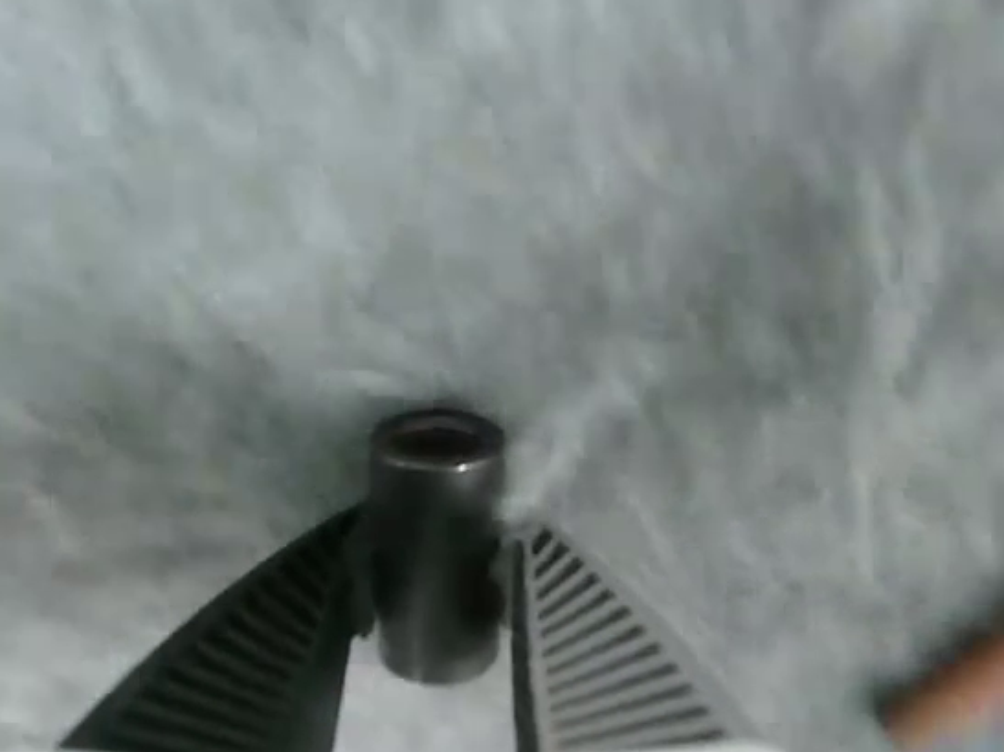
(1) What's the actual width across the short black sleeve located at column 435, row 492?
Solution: 1.9 cm
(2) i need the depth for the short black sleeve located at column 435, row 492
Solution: About 10.2 cm.
